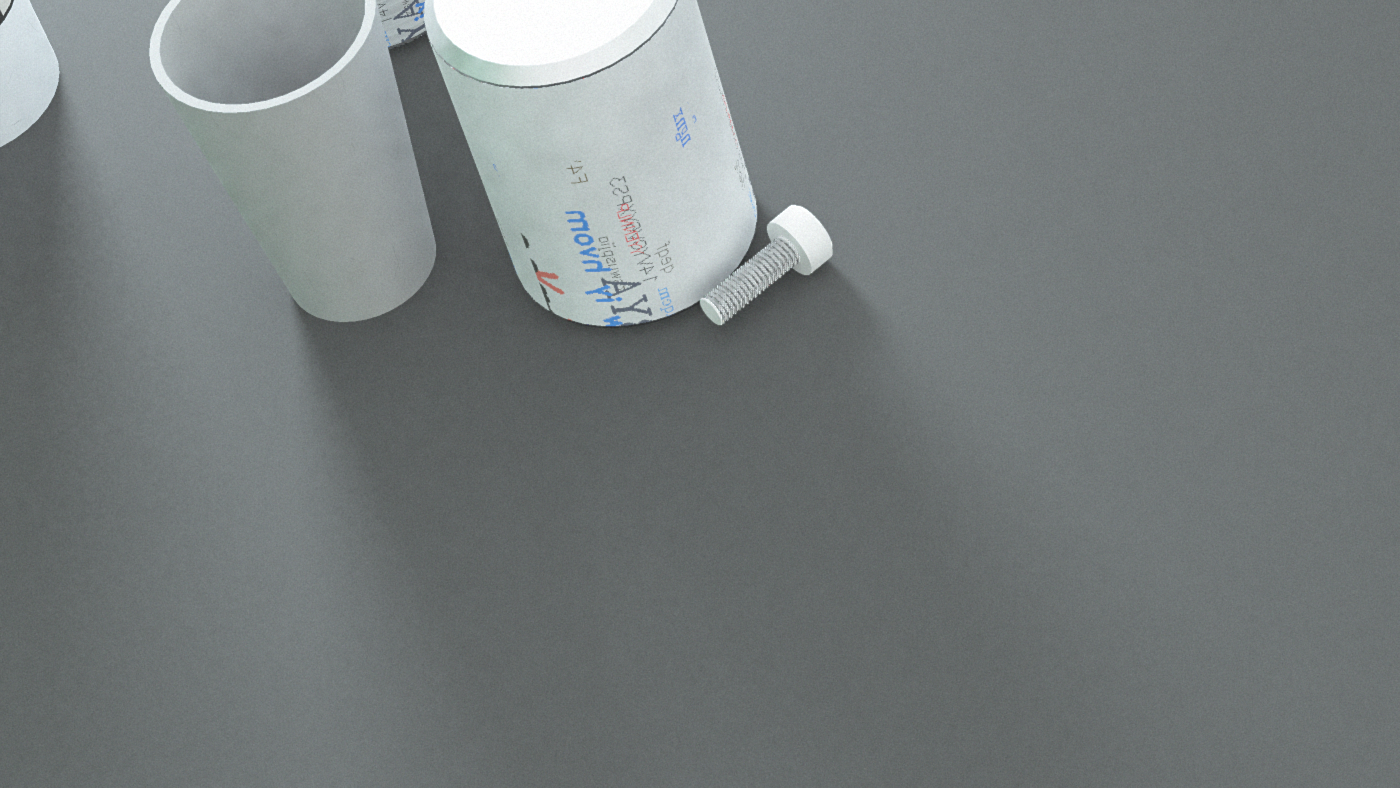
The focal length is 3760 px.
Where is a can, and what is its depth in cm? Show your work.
Pixel: (600, 150)
Opposite edges: (481, 178), (727, 105)
Span in the image = sqrt((727 - 481)^2 + (178 - 105)^2) = 257 px
True span: about 7.2 cm
Distance = focal length * true span / span in the image = 3760 * 7.2 / 257 = 105.3 cm
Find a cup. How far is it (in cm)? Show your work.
Pixel: (305, 144)
Opposite edges: (215, 173), (406, 126)
Span in the image = sqrt((406 - 215)^2 + (173 - 126)^2) = 197 px
True span: about 5.7 cm
Distance = focal length * true span / span in the image = 3760 * 5.7 / 197 = 108.8 cm
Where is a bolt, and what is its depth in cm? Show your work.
Pixel: (782, 254)
Opposite edges: (707, 315), (820, 223)
Span in the image = sqrt((820 - 707)^2 + (315 - 223)^2) = 146 px
True span: about 4.2 cm
Distance = focal length * true span / span in the image = 3760 * 4.2 / 146 = 108.2 cm
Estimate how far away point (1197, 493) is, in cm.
101.5
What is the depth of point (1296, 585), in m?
0.989
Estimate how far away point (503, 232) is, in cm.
109.0
